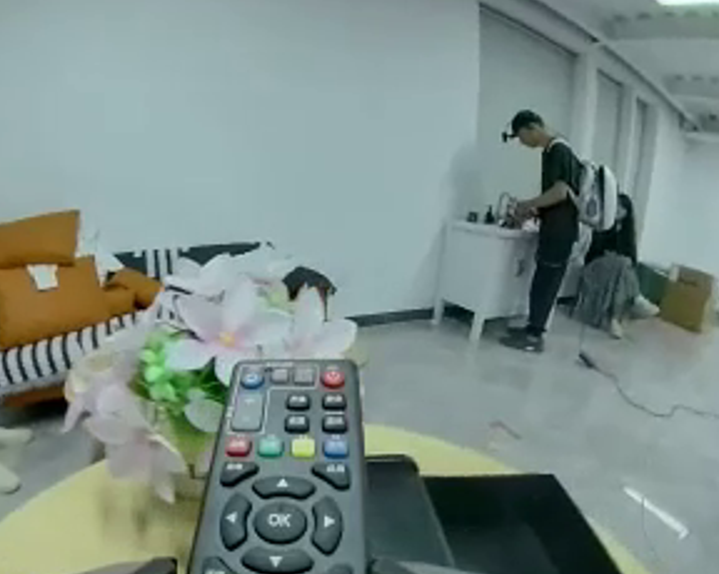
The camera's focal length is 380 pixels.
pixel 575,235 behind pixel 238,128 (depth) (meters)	0.39
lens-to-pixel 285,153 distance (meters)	2.21
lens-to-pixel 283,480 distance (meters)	0.09
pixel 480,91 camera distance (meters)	2.97
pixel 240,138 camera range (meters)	2.06
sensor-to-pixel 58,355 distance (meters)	1.24
